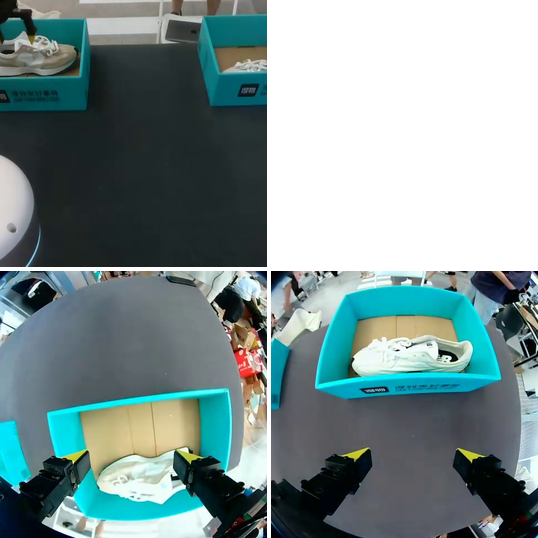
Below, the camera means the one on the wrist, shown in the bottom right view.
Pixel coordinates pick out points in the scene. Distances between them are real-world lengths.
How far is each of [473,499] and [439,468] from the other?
0.242m

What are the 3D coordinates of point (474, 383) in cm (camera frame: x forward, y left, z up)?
(22.0, -15.2, 4.7)

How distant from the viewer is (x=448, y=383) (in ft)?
0.726

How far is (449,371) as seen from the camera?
0.812 feet

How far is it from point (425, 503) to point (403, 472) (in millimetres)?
154

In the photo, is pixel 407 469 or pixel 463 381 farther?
pixel 407 469

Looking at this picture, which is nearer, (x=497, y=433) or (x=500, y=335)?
(x=497, y=433)

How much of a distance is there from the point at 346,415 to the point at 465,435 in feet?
1.153

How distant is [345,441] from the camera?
0.973ft

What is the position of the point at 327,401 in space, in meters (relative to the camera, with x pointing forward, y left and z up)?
(0.306, 0.237, 0.011)

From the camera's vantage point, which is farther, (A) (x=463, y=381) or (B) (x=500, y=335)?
(B) (x=500, y=335)

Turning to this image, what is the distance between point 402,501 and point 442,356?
17.69 inches

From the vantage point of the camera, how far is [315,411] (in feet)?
0.990

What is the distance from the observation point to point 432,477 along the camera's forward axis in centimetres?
29.2

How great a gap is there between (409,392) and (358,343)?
0.236 metres

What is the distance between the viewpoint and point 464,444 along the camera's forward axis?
0.303m

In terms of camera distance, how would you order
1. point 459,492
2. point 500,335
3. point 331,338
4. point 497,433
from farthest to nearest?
point 500,335 → point 497,433 → point 459,492 → point 331,338

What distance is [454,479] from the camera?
291mm

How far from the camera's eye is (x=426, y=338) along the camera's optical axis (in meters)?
0.218

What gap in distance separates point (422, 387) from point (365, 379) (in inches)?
4.78

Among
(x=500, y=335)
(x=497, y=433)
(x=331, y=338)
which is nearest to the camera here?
(x=331, y=338)

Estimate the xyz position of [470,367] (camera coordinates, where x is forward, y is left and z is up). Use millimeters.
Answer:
(291, -190, 110)

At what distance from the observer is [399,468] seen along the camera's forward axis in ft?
0.961
